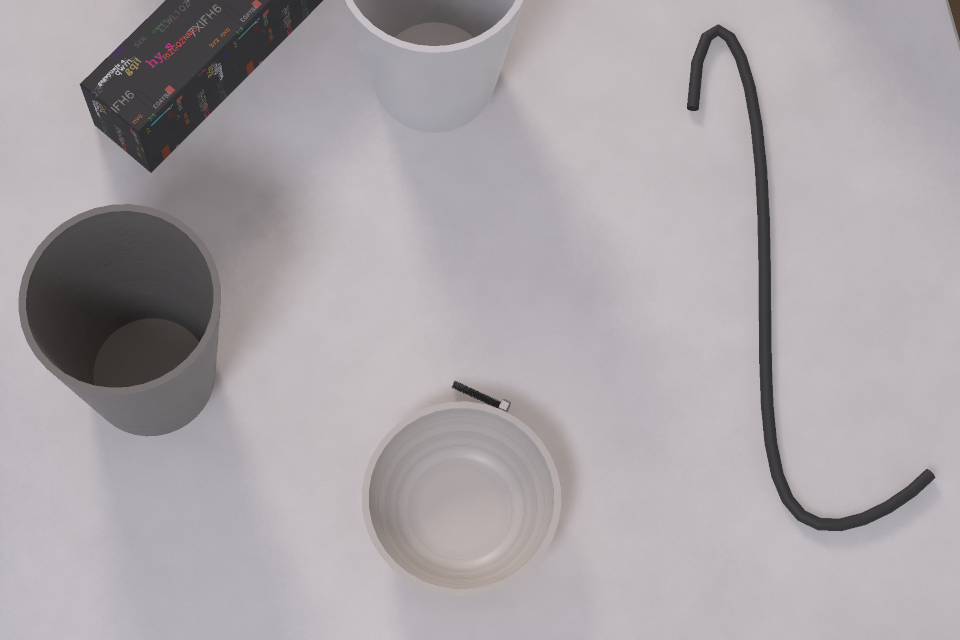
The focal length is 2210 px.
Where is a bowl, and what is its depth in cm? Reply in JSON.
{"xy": [461, 498], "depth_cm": 96.5}
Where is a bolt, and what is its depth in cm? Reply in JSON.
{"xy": [482, 396], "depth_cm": 98.0}
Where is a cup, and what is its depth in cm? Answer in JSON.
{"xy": [126, 315], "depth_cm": 98.0}
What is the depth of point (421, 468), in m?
0.967
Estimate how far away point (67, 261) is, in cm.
91.3
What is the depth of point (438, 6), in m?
1.025
